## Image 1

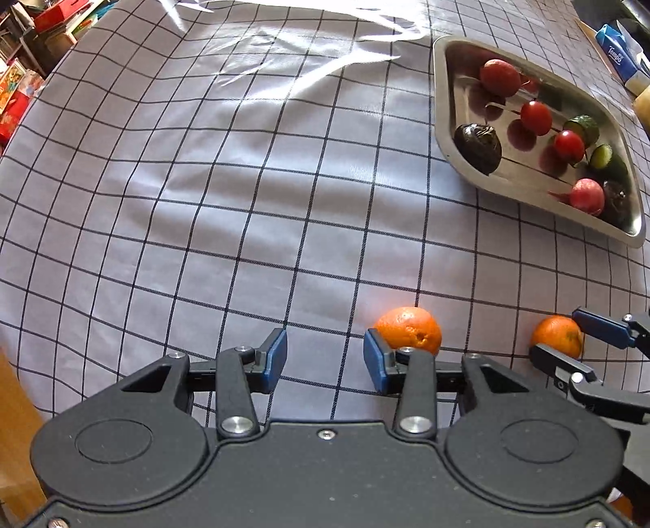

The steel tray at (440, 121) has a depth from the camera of 18.9cm.
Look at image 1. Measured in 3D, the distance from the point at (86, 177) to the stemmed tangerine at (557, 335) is 41.2cm.
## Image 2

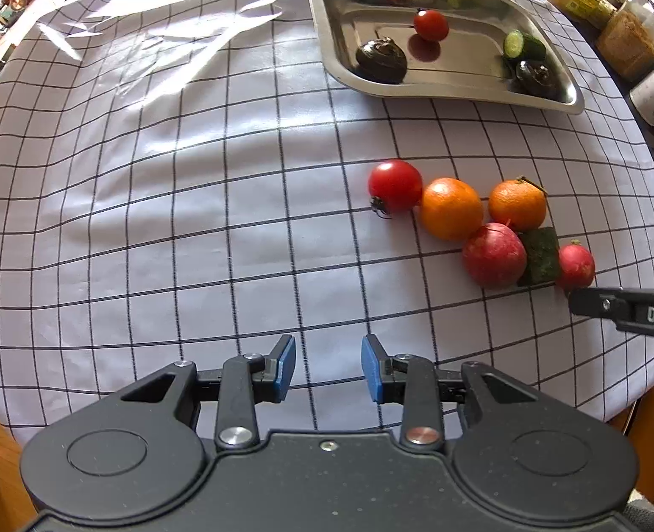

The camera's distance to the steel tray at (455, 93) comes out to 18.8cm.
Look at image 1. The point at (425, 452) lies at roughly 5.1cm from the camera.
